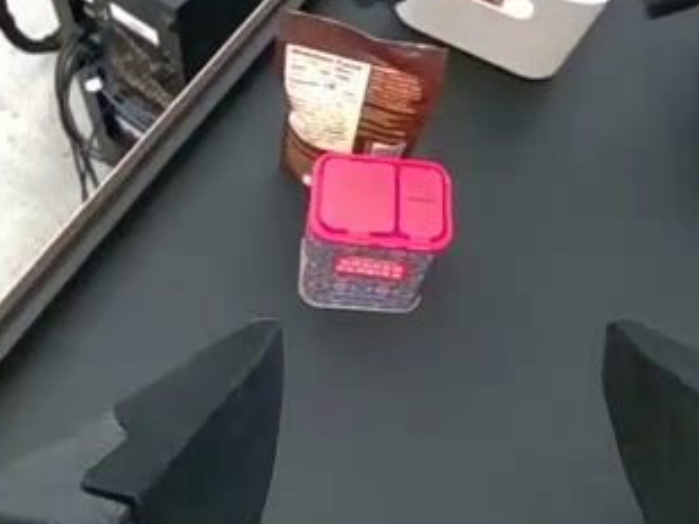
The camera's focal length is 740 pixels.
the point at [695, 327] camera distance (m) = 0.425
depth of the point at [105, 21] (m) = 0.959
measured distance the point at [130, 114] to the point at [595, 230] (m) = 0.825
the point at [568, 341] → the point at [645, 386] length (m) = 0.332
